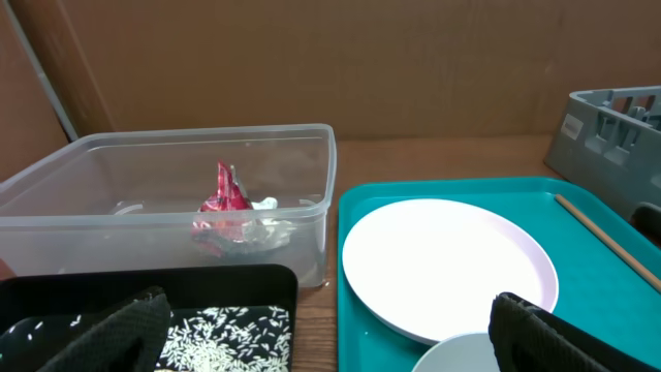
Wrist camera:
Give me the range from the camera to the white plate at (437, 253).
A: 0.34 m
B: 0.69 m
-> A
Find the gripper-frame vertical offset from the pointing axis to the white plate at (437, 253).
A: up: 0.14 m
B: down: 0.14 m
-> B
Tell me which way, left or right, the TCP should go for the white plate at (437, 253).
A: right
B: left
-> A
